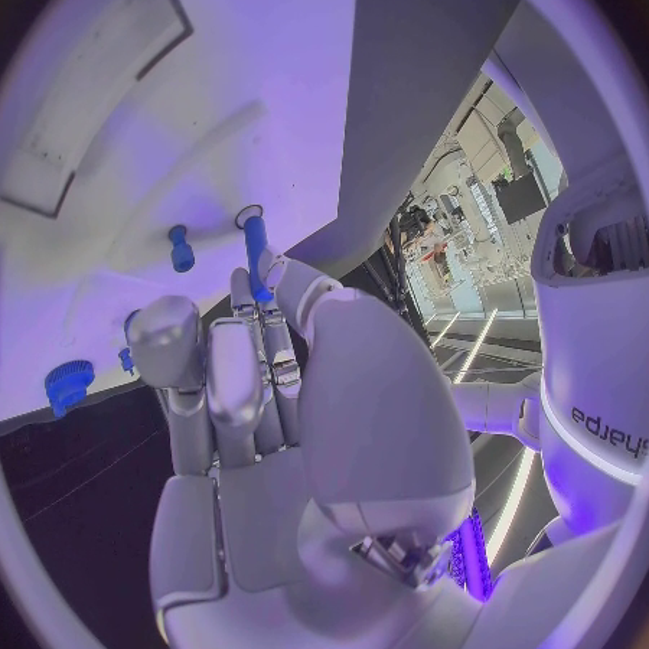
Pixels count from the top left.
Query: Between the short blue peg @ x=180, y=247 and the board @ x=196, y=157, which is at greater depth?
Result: the short blue peg
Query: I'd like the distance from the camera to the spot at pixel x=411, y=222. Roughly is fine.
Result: 239 cm
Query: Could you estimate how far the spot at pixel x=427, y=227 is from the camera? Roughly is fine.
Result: 245 cm
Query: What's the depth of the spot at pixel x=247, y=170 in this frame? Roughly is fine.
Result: 9 cm
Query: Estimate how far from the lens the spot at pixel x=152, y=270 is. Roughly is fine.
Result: 10 cm
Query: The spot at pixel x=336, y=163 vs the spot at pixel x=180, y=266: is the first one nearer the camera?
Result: no
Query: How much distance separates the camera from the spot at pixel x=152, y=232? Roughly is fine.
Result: 8 cm
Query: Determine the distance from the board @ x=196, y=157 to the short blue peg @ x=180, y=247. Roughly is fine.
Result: 4 cm
